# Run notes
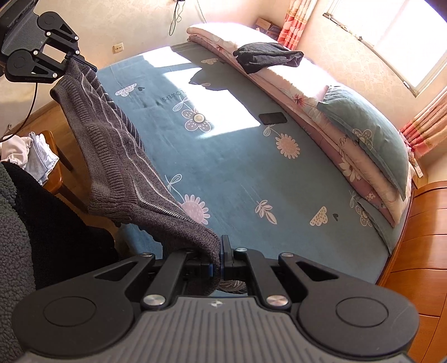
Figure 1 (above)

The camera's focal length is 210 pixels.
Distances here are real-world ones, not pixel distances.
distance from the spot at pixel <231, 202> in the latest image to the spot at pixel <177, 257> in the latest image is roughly 759mm
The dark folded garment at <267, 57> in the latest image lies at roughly 1012mm from the camera.
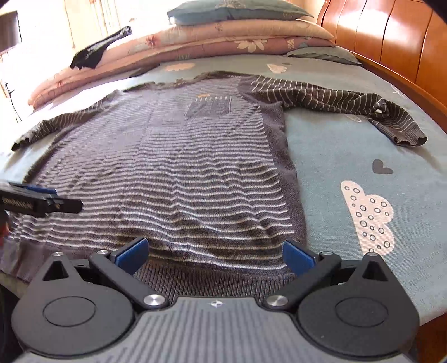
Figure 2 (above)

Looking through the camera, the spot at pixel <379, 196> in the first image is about 894mm away.
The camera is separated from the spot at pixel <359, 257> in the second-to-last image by 847mm.
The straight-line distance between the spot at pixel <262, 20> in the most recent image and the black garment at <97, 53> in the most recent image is 843mm.
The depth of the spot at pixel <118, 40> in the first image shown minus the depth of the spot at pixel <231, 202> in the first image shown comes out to 493mm.
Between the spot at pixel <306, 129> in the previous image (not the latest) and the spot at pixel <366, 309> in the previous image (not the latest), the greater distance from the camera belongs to the spot at pixel <306, 129> in the previous image (not the latest).
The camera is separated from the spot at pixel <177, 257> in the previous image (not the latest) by 93mm.
